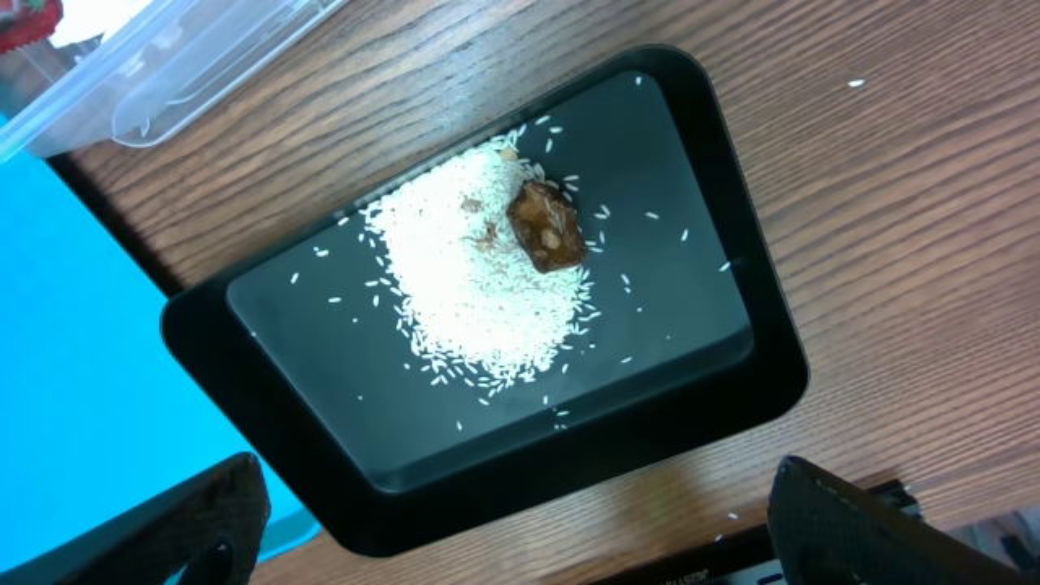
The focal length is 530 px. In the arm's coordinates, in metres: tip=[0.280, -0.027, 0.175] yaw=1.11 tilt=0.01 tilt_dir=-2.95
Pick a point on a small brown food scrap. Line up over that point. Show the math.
Small brown food scrap: at (543, 216)
Spot straight below the gripper: (520, 224)
Offset right in the picture: about 0.011 m
Offset up in the picture: about 0.003 m
Picture right, in the arm's axes = (cos(yaw), sin(yaw)) = (cos(1.11), sin(1.11)) = (0.445, 0.896)
Picture up, in the arm's axes = (-sin(yaw), cos(yaw)) = (-0.896, 0.445)
Move = offset right * picture right + offset up * picture up = 0.011 * (0.445, 0.896) + 0.003 * (-0.896, 0.445) = (0.002, 0.011) m
Goal = tip + move = (0.280, -0.027) + (0.002, 0.011) = (0.282, -0.016) m
Length of the move = sqrt(0.002^2 + 0.011^2) = 0.011 m
Lined up already (within 0.02 m)? 0.011 < 0.02, so yes
